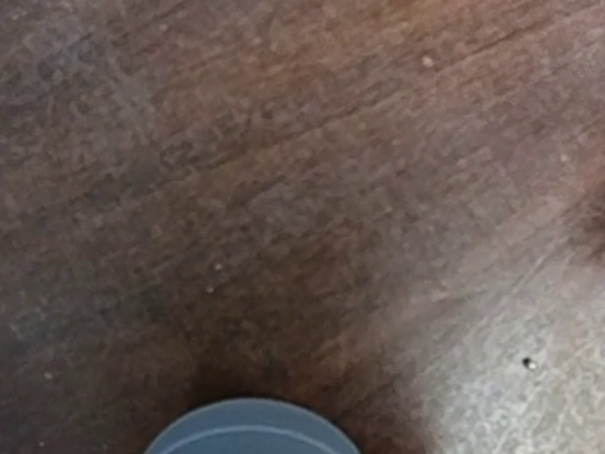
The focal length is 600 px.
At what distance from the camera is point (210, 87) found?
11.5 centimetres

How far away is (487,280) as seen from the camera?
0.119 metres

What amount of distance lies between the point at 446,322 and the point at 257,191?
0.046 meters

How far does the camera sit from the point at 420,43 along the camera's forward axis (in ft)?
0.385

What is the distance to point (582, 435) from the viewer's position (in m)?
0.121

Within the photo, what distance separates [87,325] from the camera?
0.377 feet

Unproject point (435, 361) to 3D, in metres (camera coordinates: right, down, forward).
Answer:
(0.027, 0.027, 0.118)

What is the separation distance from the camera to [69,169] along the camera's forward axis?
114 mm

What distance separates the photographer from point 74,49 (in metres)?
0.114

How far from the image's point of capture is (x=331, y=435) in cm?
10.9

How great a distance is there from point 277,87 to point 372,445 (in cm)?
7.5

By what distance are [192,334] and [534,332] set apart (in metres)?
0.070

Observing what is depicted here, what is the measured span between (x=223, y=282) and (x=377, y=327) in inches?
1.25

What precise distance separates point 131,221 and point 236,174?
0.022 m

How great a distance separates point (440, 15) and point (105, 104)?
0.228 feet

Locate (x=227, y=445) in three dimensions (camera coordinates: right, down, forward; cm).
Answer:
(-1.3, 3.8, 9.9)

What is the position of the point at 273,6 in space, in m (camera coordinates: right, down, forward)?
(-0.005, -0.044, 0.116)

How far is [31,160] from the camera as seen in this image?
4.47 inches
